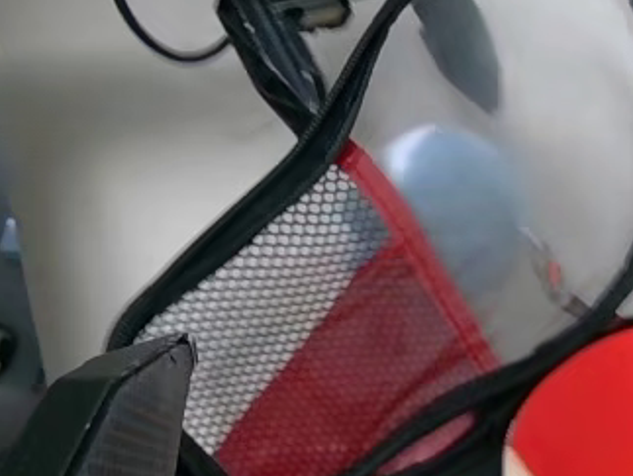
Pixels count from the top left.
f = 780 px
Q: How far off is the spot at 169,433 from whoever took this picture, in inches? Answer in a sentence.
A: The camera is separated from the spot at 169,433 by 3.7 in.
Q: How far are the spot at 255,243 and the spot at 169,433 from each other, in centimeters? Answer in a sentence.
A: A string stretched from the spot at 255,243 to the spot at 169,433 would measure 15.2 cm.
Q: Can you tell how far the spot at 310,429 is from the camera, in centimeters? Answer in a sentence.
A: Relative to the camera, the spot at 310,429 sits at a depth of 28.3 cm.
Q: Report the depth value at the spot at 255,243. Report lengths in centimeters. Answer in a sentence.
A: The spot at 255,243 is at a depth of 24.5 cm.
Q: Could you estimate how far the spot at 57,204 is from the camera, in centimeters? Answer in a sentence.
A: From the viewpoint of this photo, the spot at 57,204 is 37.0 cm away.
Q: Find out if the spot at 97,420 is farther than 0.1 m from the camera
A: No.
